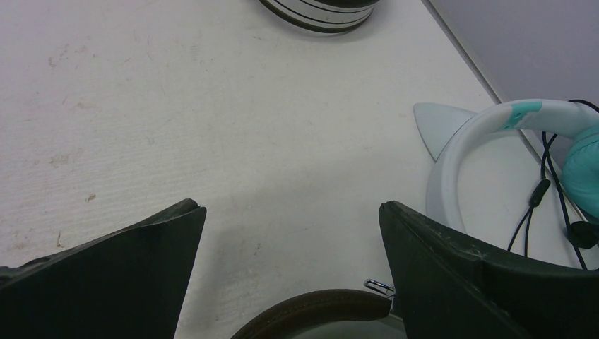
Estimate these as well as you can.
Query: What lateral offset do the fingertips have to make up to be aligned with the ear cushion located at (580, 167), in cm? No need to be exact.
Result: 19 cm right.
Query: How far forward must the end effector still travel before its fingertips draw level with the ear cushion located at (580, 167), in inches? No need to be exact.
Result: 2 in ahead.
